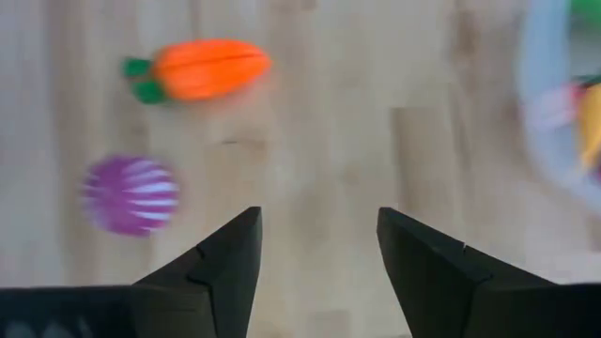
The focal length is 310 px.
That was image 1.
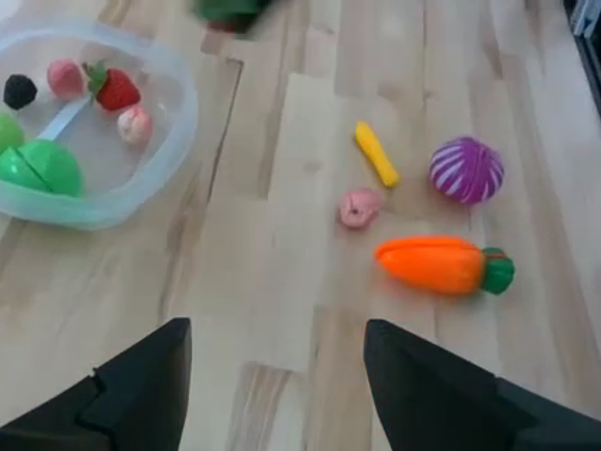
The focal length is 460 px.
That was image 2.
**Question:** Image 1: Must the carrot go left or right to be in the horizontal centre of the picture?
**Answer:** right

